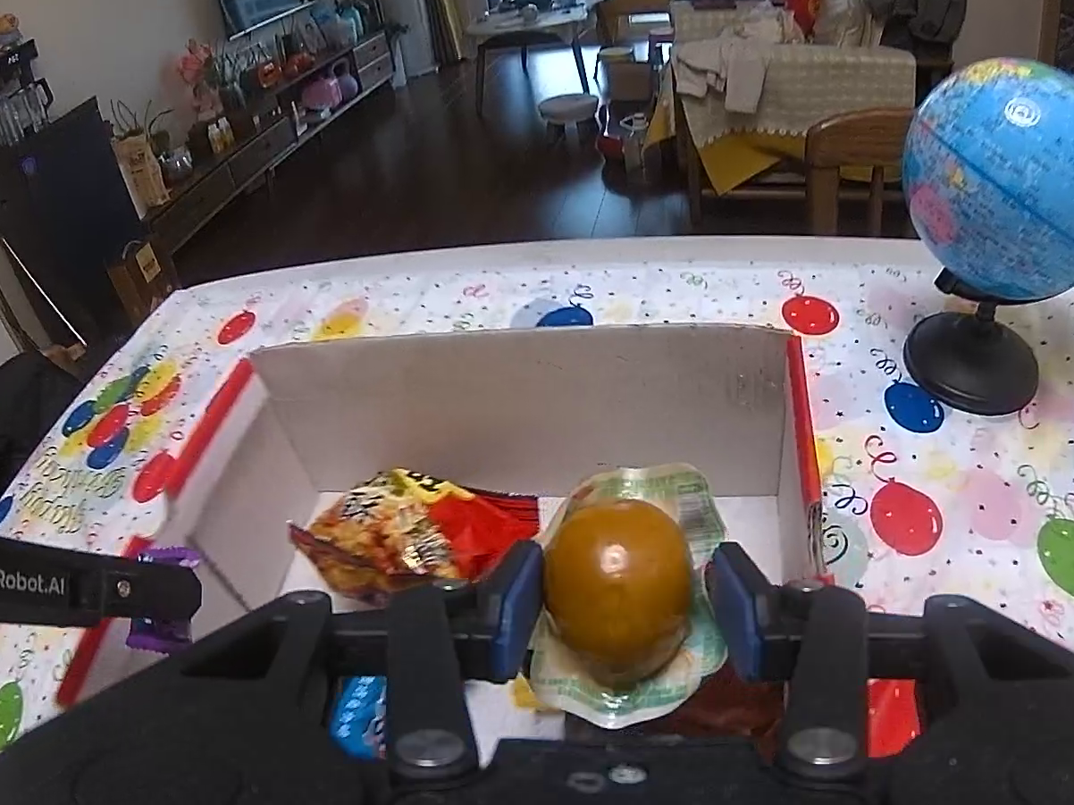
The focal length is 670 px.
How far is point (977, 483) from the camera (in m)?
0.328
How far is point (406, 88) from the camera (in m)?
3.874
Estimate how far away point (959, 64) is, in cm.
160.6
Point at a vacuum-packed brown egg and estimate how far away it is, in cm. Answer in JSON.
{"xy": [616, 564], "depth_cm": 12.5}
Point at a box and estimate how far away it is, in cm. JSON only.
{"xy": [521, 410], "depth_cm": 31.3}
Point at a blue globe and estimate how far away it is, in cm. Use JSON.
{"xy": [1012, 164], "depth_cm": 26.1}
